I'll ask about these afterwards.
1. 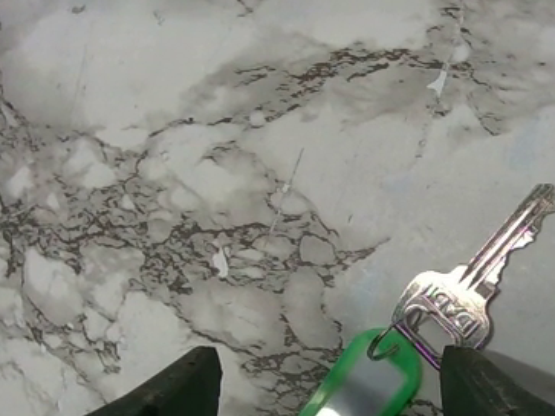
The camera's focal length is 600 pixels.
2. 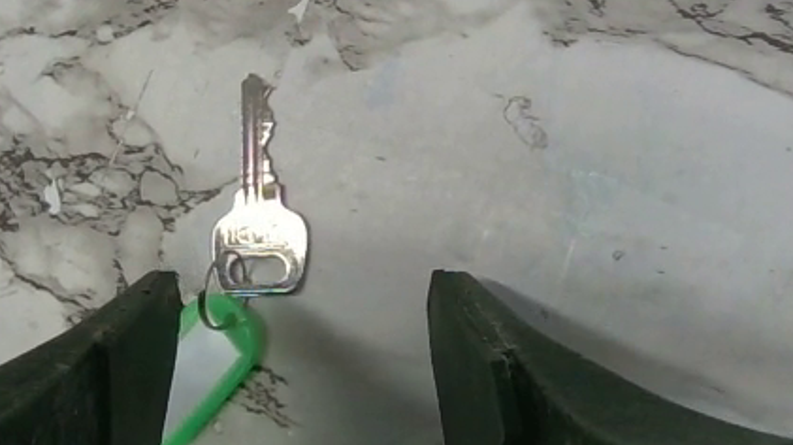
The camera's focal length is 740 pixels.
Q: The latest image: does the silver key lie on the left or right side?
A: left
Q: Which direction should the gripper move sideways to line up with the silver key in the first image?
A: right
